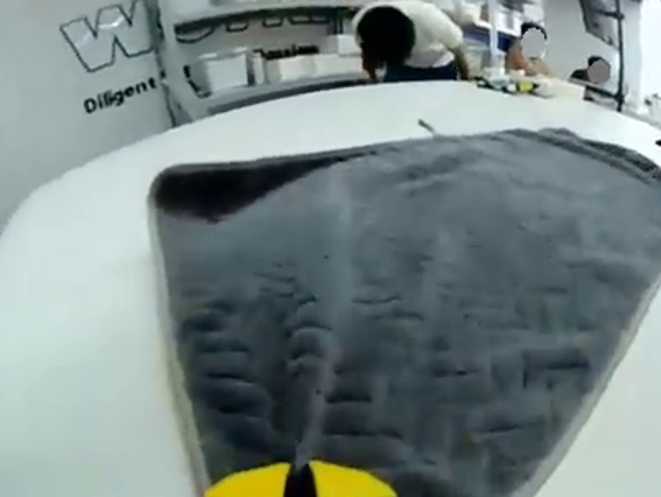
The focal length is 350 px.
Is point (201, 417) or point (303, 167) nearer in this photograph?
point (201, 417)

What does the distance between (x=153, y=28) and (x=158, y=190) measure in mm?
2397

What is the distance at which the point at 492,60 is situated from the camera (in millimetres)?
2968

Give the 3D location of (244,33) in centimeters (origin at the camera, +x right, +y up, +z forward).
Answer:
(-61.0, 166.1, 220.0)

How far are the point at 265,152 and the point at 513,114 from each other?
0.560 meters

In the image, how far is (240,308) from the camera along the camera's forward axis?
169 millimetres

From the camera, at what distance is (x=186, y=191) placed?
0.271m

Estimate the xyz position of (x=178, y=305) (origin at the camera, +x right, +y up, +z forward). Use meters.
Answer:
(-0.083, -0.029, 0.174)

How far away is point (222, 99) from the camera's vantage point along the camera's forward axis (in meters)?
1.823

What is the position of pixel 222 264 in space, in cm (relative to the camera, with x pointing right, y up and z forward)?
(-6.4, -0.8, 19.9)

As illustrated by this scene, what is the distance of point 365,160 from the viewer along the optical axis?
33.0cm

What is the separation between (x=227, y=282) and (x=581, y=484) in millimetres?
203

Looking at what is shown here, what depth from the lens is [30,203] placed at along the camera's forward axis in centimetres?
55.4

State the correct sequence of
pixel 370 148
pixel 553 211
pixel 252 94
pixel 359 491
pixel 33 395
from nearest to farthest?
pixel 359 491 → pixel 33 395 → pixel 553 211 → pixel 370 148 → pixel 252 94

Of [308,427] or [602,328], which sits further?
[602,328]

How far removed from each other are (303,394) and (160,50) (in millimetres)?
2568

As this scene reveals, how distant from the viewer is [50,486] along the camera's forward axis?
0.314 feet

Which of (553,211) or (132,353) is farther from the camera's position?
(553,211)

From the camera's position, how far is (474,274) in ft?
0.604

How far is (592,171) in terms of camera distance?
1.157 feet

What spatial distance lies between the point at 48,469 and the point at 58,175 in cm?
242.8

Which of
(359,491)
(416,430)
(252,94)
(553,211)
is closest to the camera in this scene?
(359,491)

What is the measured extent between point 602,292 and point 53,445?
1.115 feet
